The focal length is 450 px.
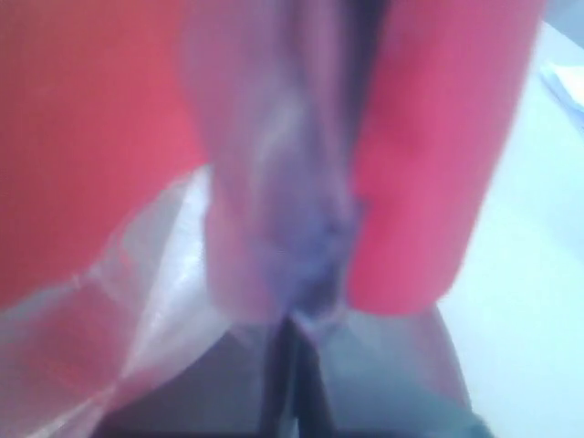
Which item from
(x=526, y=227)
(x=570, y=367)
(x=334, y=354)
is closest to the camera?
(x=334, y=354)

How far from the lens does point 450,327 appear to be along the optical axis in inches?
9.13

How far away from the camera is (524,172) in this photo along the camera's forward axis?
0.342m

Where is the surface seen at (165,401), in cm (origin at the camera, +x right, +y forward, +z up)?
(-1.7, 6.0, -2.7)

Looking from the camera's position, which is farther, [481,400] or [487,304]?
[487,304]

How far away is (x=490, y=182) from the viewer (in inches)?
12.18

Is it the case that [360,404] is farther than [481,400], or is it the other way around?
[481,400]

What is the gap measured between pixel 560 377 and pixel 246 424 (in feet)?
0.823

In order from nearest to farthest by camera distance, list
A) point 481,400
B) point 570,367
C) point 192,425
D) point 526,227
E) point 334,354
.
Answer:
point 192,425 < point 334,354 < point 481,400 < point 570,367 < point 526,227

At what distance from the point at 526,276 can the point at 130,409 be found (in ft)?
0.903

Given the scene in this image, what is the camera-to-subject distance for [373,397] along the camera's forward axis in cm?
6.2

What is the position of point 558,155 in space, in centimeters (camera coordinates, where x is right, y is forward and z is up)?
(22.5, 38.0, 3.6)

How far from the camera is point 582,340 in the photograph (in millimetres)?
266

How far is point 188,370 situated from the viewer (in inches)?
2.82

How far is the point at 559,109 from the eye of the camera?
1.414 feet

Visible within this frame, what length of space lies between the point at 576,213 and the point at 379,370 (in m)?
0.334

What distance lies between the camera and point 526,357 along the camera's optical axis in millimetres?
240

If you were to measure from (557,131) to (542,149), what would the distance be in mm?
45

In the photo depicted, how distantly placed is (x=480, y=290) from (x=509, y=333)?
0.085 feet

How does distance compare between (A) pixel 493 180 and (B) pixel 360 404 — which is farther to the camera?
(A) pixel 493 180

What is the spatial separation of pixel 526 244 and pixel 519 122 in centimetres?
13.7

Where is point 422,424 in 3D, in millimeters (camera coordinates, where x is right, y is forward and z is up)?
(15, 53, -27)

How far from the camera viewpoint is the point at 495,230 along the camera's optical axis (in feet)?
0.951
